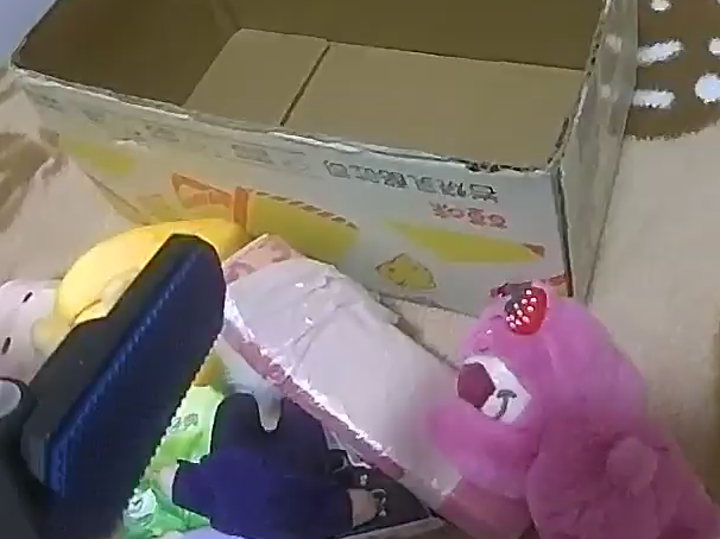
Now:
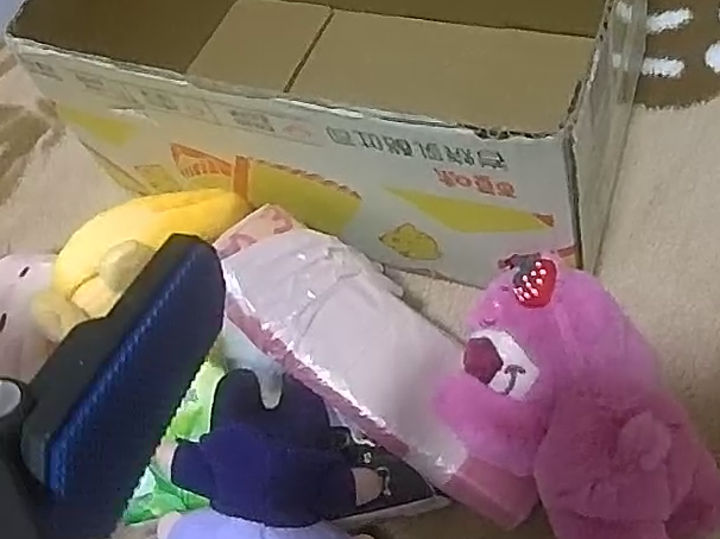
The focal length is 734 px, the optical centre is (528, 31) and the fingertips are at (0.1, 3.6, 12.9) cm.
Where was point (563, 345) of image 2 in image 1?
[553, 372]
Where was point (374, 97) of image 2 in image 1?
[370, 131]
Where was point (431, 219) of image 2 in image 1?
[426, 250]
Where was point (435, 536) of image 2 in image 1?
out of view
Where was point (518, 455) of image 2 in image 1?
[509, 478]
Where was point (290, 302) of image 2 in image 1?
[288, 329]
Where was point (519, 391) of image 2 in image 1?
[511, 415]
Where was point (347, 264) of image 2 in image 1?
[344, 293]
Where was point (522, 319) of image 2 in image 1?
[513, 346]
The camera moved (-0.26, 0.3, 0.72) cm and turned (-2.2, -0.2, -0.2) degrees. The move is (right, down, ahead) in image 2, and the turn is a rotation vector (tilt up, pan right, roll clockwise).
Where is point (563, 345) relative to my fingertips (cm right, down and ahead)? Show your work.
In image 1: (553, 372)
Lens distortion: too large to triangulate
Depth by eye ≈ 20.6 cm
Right of the camera ≈ 1.0 cm
Down from the camera ≈ 9.4 cm
From the fingertips = (right, down, depth) - fingertips = (1.0, 9.4, 20.6) - (0.1, 3.6, 12.9) = (0.9, 5.8, 7.7) cm
Between the fingers? no
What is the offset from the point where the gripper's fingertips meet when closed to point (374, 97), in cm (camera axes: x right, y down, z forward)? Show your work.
In image 1: (370, 131)
Lens distortion: small
Without the rotation = (370, 131) rotated by (2.2, 0.2, 0.2) degrees = (373, 102)
Parallax in y = 102 - 97 = 5 px, too small to triangulate
Depth by eye ≈ 35.8 cm
Right of the camera ≈ -7.7 cm
Down from the camera ≈ 3.3 cm
From the fingertips = (right, down, depth) - fingertips = (-7.7, 3.3, 35.8) - (0.1, 3.6, 12.9) = (-7.8, -0.3, 22.9) cm
Between the fingers? no
